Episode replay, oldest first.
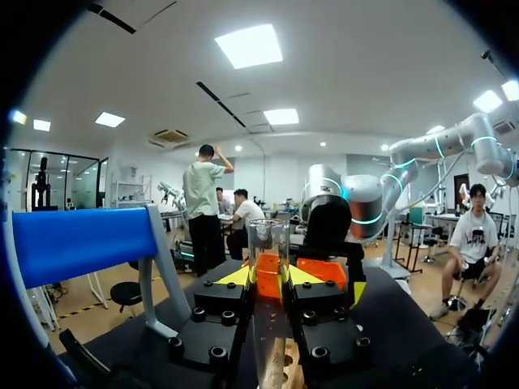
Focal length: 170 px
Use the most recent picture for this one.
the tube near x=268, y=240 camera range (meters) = 0.10
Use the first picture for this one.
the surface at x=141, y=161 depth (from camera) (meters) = 3.77
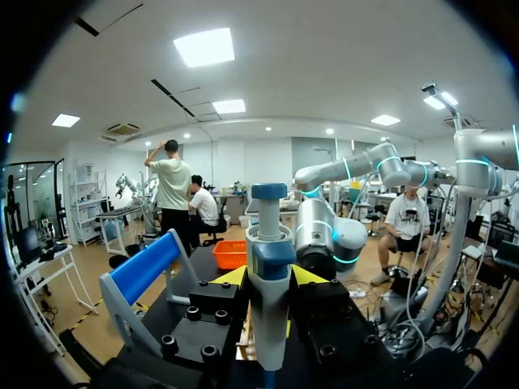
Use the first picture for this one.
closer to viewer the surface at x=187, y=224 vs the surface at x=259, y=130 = surface at x=187, y=224
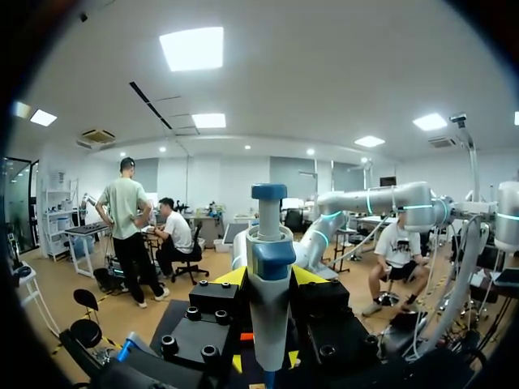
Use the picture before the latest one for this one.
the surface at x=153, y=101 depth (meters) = 2.07
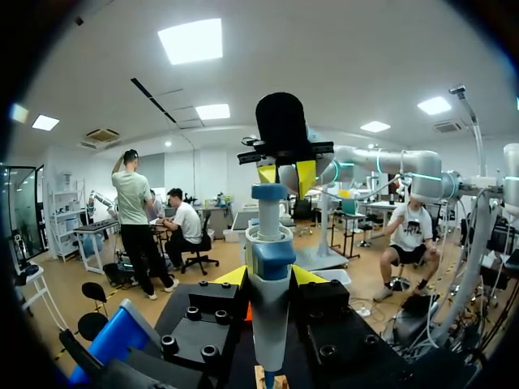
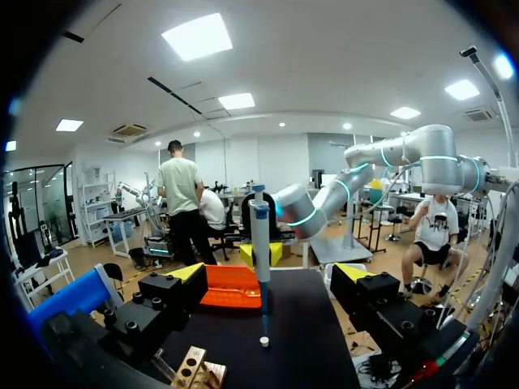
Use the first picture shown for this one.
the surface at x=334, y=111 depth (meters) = 2.65
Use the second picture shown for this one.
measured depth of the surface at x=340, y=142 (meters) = 5.62
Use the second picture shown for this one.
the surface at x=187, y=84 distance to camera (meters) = 1.89
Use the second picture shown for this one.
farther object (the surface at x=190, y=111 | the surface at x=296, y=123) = surface at x=296, y=123
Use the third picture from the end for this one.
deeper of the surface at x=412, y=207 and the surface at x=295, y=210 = surface at x=295, y=210
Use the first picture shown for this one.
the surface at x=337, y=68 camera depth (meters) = 1.51
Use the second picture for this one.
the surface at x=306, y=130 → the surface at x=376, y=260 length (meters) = 4.08
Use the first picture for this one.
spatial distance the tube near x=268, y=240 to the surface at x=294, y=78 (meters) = 2.44
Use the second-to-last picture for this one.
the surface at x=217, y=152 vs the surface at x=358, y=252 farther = surface at x=217, y=152
